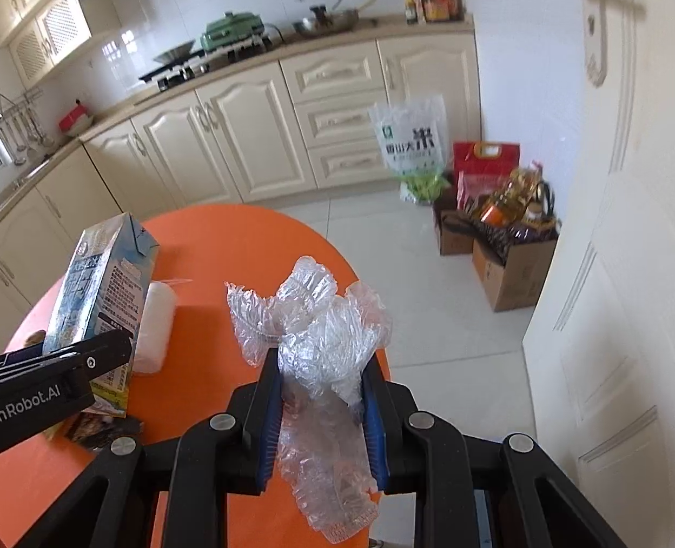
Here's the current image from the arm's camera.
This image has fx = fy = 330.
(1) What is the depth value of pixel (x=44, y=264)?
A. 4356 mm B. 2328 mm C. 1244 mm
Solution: C
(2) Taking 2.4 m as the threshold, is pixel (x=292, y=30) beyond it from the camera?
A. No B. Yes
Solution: A
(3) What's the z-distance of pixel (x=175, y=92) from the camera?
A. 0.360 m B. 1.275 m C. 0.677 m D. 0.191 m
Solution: B
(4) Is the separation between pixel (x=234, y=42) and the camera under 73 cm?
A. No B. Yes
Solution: A
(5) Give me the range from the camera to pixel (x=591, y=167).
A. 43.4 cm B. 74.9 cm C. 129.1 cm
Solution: A
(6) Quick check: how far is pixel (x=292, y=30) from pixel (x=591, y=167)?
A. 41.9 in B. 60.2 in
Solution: B
